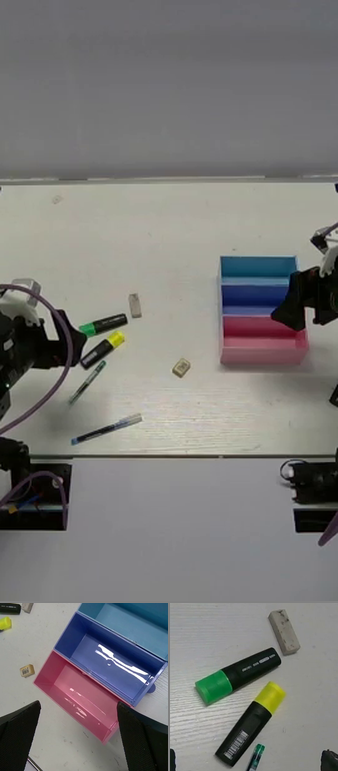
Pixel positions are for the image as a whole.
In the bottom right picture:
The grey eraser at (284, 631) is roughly 2.4 cm across.
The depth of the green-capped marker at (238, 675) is 28.8 cm.
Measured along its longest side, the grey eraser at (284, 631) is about 5.8 cm.
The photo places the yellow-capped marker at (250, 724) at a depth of 28.3 cm.
